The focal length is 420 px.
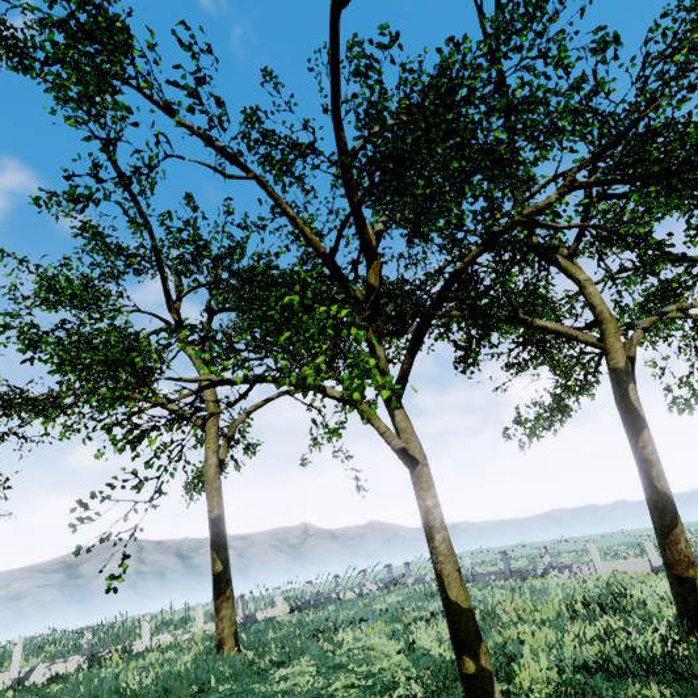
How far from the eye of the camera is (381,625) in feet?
65.1

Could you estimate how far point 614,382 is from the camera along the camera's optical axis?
50.8ft

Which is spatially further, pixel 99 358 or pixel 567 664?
pixel 99 358

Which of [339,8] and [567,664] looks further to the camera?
[567,664]

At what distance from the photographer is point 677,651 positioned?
35.2 feet

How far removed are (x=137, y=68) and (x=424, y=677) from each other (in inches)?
709

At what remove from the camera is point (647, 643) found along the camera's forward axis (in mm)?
12209

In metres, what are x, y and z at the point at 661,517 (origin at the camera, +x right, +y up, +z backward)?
(10.05, -5.47, -13.58)

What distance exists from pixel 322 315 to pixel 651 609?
62.2 ft

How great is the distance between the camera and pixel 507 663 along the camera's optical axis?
12442mm

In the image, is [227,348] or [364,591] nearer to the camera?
[227,348]

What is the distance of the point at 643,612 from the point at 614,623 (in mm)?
2306

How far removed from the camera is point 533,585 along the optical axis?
82.6 feet

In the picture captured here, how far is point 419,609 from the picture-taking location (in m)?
23.7

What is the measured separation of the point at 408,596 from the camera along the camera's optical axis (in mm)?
29690

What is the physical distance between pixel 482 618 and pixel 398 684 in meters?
7.88

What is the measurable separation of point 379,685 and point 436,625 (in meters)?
6.91

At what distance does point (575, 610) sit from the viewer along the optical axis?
16399mm

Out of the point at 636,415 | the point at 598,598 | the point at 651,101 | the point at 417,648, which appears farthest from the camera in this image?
the point at 598,598

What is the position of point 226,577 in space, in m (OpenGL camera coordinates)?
(-6.37, -11.84, -20.95)

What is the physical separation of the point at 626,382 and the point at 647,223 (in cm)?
574

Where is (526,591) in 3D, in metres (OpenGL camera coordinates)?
(9.22, -12.68, -21.61)

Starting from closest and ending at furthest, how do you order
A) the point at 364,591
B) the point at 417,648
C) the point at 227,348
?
the point at 227,348
the point at 417,648
the point at 364,591
